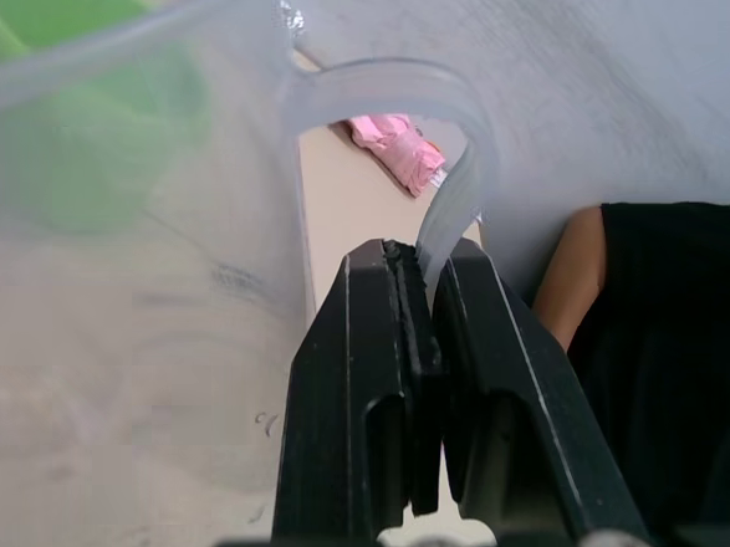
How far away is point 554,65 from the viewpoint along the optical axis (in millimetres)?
610

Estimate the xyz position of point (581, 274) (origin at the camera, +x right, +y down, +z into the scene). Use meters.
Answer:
(0.329, 0.001, 0.734)

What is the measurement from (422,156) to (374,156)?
0.06 meters

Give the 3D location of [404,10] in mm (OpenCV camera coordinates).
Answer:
(49, -322, 587)

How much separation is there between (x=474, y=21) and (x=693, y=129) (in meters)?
0.34

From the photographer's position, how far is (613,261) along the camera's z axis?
2.365 feet

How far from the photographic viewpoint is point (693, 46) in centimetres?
57.5

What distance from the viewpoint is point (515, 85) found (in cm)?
62.9

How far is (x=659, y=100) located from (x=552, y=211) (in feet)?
0.67

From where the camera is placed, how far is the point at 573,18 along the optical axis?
1.872 feet

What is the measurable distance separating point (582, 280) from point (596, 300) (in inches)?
1.83

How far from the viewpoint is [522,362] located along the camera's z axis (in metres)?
0.06

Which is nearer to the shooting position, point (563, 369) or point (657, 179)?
point (563, 369)

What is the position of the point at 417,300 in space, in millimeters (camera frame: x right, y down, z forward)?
(8, 4, 70)

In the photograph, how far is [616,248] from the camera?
0.72m

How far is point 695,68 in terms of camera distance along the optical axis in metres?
0.59

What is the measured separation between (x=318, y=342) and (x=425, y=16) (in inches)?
24.54

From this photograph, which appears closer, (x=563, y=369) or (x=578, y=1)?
(x=563, y=369)

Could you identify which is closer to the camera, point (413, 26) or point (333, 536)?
point (333, 536)

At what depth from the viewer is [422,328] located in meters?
0.07

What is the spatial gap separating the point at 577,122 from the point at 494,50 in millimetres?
156
